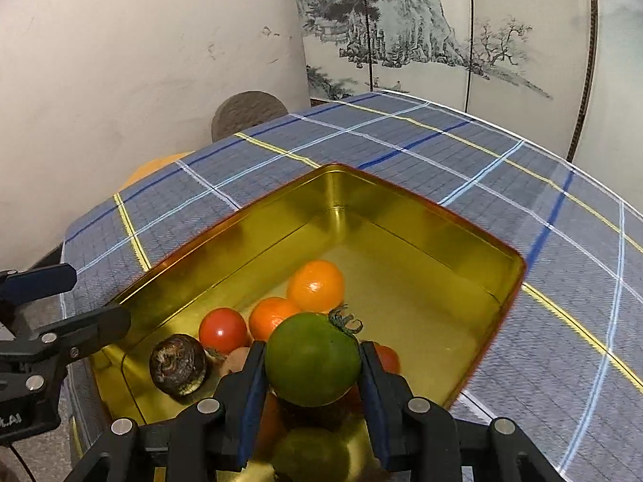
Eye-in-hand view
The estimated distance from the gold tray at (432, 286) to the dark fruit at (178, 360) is 18 cm.
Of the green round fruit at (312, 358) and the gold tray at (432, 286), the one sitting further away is the gold tray.
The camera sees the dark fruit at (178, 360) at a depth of 16 cm.
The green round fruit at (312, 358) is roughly 3 cm across.
